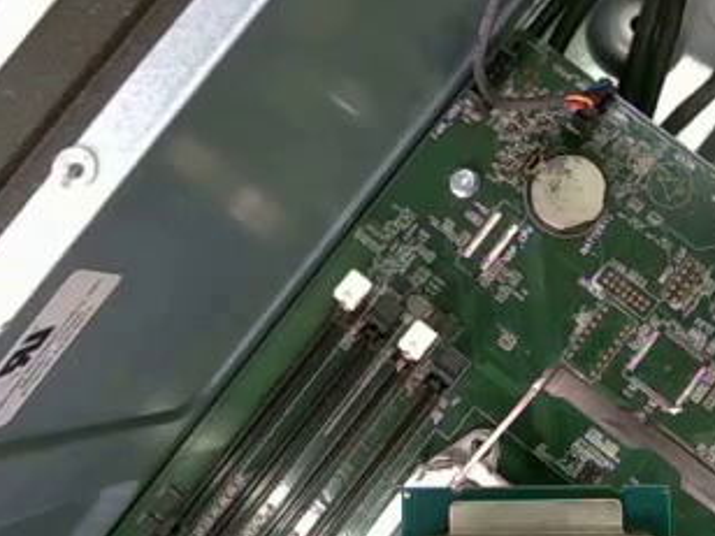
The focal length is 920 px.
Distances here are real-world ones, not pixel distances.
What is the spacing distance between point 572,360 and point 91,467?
0.388ft

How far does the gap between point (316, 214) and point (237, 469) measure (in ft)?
0.245

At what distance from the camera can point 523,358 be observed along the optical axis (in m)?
0.240

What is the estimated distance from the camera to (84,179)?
0.103 metres

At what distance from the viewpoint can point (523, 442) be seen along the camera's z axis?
23.8 centimetres

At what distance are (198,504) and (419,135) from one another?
0.113 meters

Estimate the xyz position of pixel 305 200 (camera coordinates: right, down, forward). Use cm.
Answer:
(-1.1, -1.5, 20.1)

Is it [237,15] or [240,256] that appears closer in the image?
[237,15]

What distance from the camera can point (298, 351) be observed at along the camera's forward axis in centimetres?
24.8

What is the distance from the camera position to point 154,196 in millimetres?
131

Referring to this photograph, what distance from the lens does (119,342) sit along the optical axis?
16.8 centimetres

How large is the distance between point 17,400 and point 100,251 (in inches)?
1.30

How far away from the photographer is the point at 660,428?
23.2 cm

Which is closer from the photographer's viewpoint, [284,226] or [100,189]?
[100,189]

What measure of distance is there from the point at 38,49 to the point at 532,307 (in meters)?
0.163

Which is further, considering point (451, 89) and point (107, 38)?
point (451, 89)

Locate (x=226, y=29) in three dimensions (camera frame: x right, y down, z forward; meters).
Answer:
(-0.014, -0.026, 0.102)

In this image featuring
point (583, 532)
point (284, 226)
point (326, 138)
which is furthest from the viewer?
point (284, 226)

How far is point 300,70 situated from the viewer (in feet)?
0.448

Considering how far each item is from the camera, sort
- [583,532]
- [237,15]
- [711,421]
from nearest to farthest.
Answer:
[237,15] < [583,532] < [711,421]

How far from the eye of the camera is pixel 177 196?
0.138 m

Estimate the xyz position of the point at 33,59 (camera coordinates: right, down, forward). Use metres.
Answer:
(-0.035, -0.023, 0.103)

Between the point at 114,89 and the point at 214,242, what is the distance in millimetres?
69
